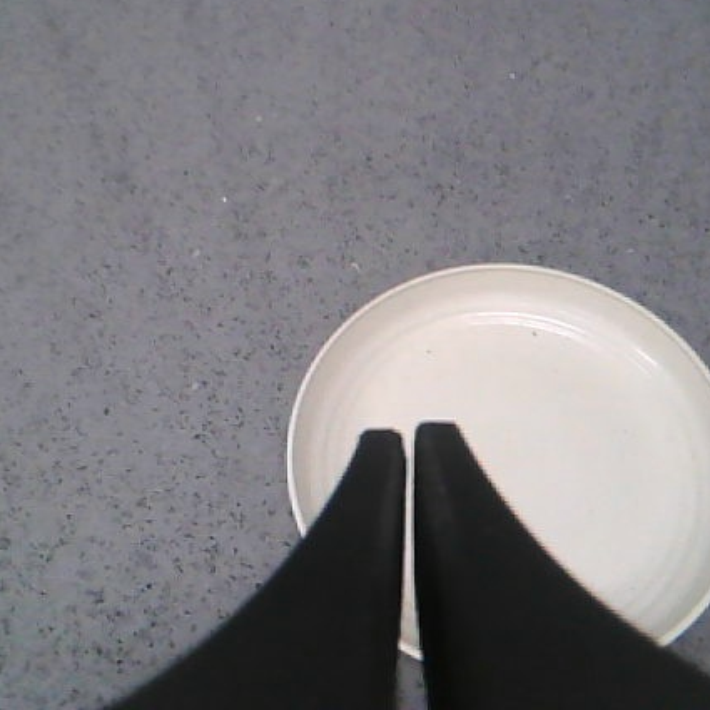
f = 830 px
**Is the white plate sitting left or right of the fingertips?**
right

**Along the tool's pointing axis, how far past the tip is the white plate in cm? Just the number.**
23.3

